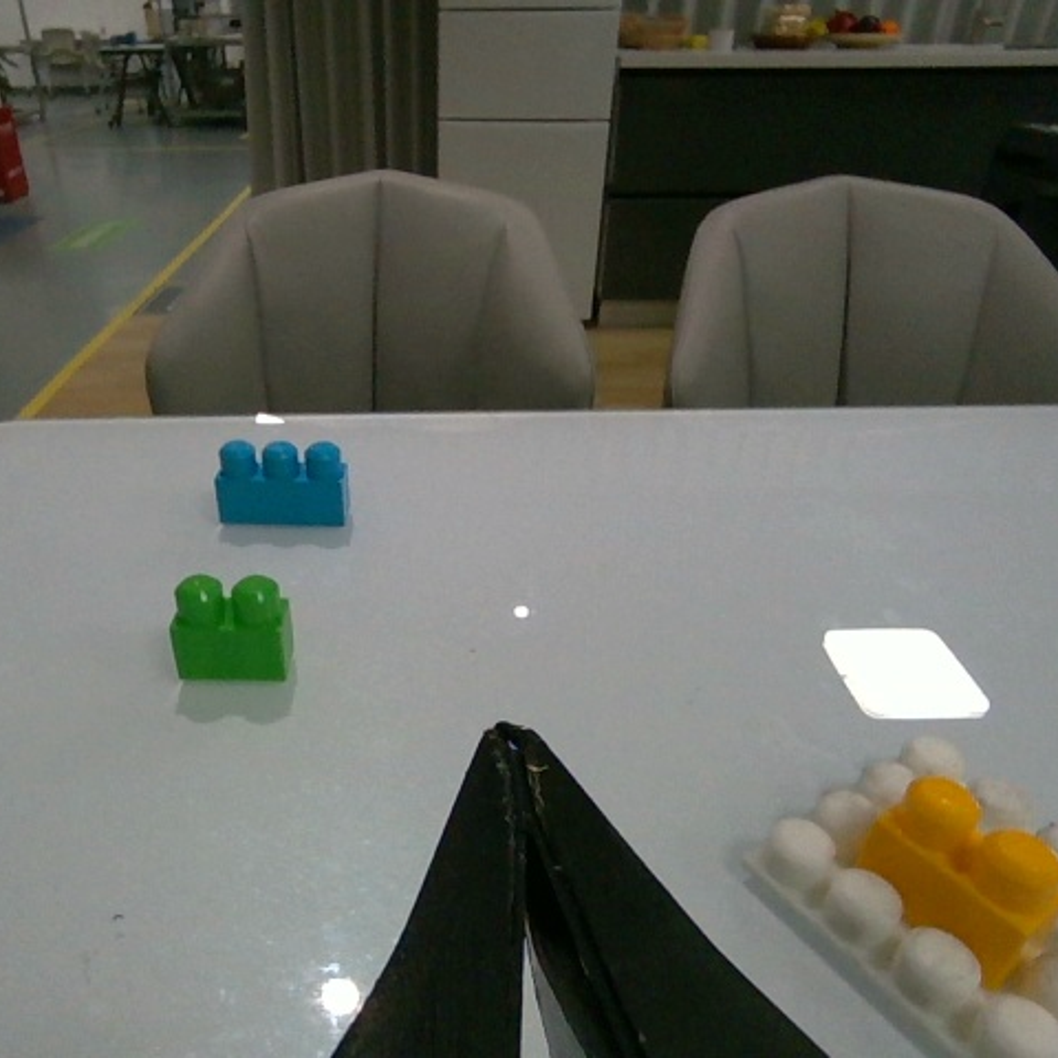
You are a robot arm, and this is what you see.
Can u tell how long the block at (x=278, y=490) is
Round it. Answer: 4in
Determine whether the block at (x=278, y=490) is narrower than 1in. Answer yes or no. Answer: no
How far is the block at (x=278, y=490) from me, looking through this camera? Round it. Answer: 26in
